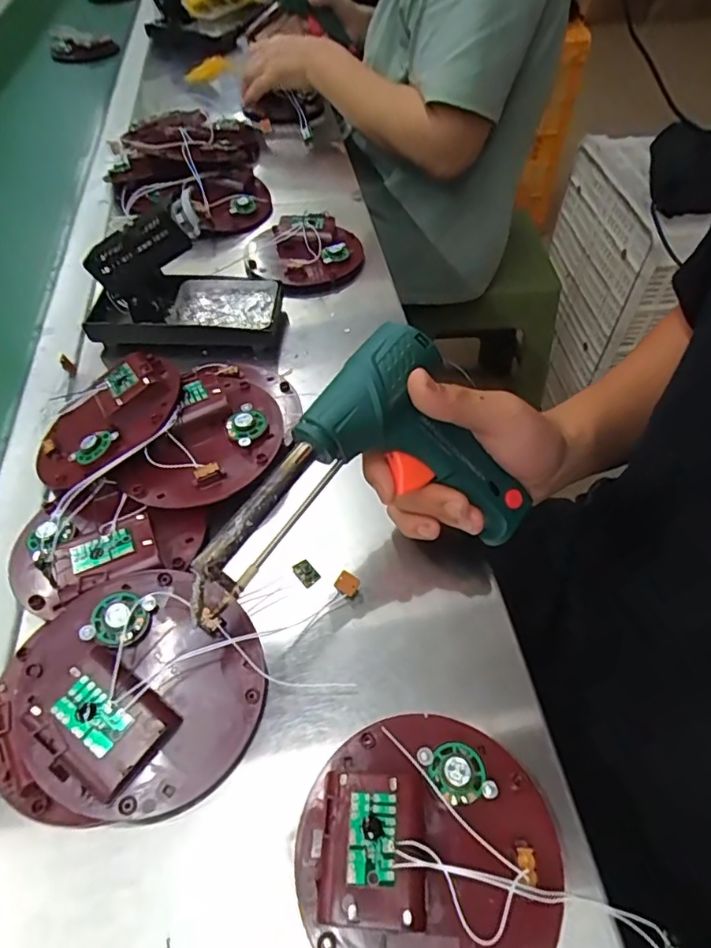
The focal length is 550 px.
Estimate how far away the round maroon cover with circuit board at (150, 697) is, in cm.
29.2
